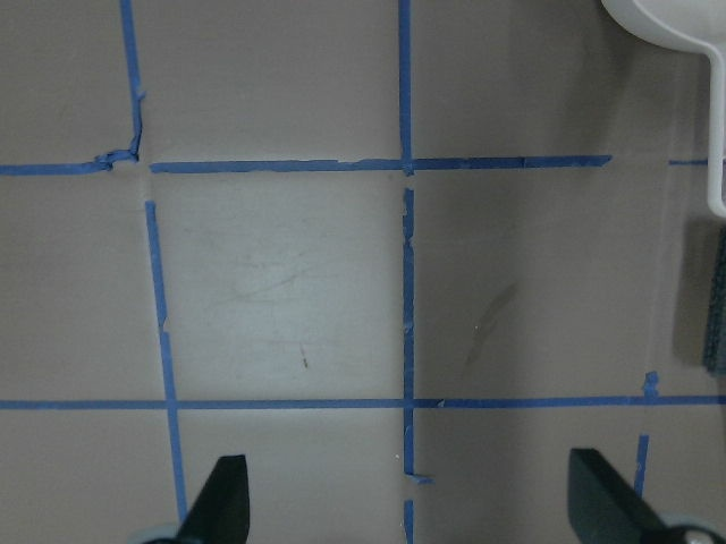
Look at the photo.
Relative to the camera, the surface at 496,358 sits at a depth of 20.4 inches.
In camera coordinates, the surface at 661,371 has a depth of 20.4 inches.
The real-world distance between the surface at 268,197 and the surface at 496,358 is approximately 10.6 inches.
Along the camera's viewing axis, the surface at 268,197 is 19.2 inches out.
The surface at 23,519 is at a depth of 22.4 inches.
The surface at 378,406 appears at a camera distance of 21.0 inches.
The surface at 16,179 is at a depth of 19.2 inches.
